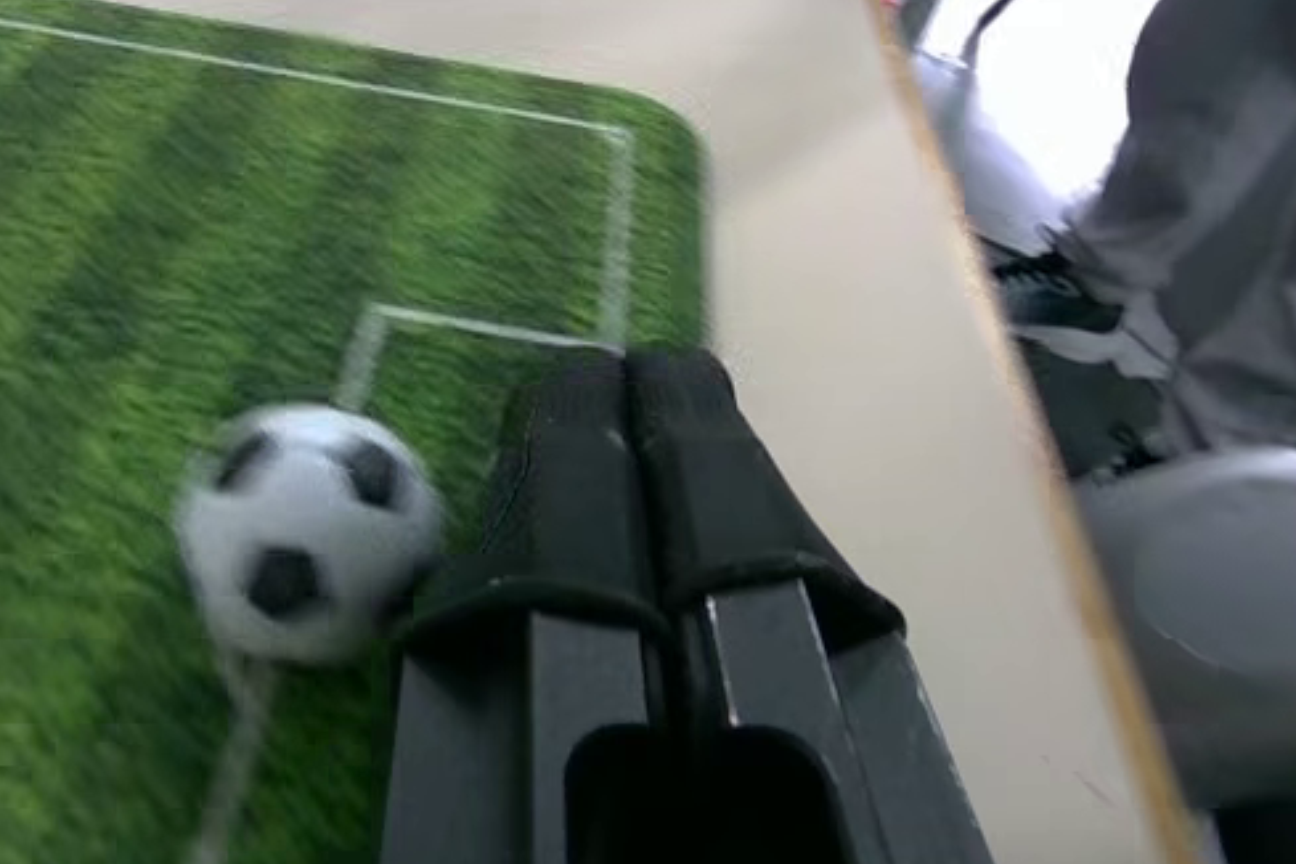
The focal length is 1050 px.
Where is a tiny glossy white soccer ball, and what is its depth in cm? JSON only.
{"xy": [308, 526], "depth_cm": 9.0}
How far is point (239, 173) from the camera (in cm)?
14.9
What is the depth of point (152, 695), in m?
0.093
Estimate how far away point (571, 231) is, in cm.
14.7
